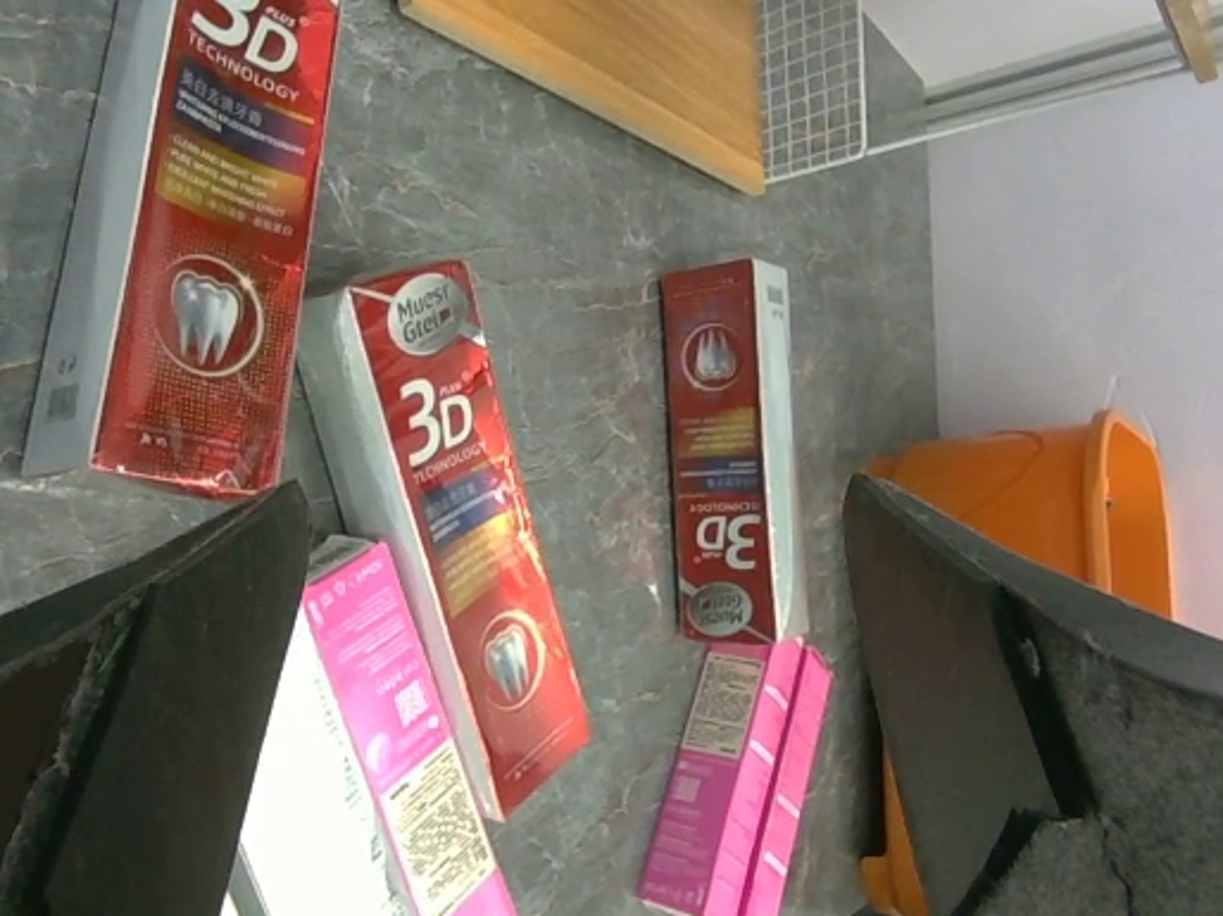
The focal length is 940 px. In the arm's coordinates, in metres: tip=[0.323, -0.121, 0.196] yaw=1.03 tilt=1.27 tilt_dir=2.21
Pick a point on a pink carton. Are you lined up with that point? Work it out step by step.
Pink carton: pixel (705, 838)
Where the gripper would land if it went straight down: (76, 541)
Error right in the image ≈ 0.294 m
Error up in the image ≈ -0.134 m
Image right, in the arm's axes = (cos(yaw), sin(yaw)) = (cos(1.03), sin(1.03)) = (0.515, 0.857)
Image up, in the arm's axes = (-sin(yaw), cos(yaw)) = (-0.857, 0.515)
Move = error right * image right + error up * image up = 0.294 * (0.515, 0.857) + (-0.134) * (-0.857, 0.515) = (0.266, 0.183) m
New position = tip + move = (0.323, -0.121) + (0.266, 0.183) = (0.589, 0.062) m
Distance to move = sqrt(0.266^2 + 0.183^2) = 0.323 m
Lined up (within 0.02 m)? 0.323 >= 0.02, so no
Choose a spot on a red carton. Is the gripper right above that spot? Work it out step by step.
Red carton: pixel (726, 312)
Where the gripper would land if it went straight down: (76, 541)
Error right in the image ≈ 0.290 m
Error up in the image ≈ 0.124 m
Image right, in the arm's axes = (cos(yaw), sin(yaw)) = (cos(1.03), sin(1.03)) = (0.515, 0.857)
Image up, in the arm's axes = (-sin(yaw), cos(yaw)) = (-0.857, 0.515)
Move = error right * image right + error up * image up = 0.290 * (0.515, 0.857) + 0.124 * (-0.857, 0.515) = (0.043, 0.312) m
New position = tip + move = (0.323, -0.121) + (0.043, 0.312) = (0.366, 0.191) m
Distance to move = sqrt(0.043^2 + 0.312^2) = 0.315 m
Lined up (within 0.02 m)? 0.315 >= 0.02, so no
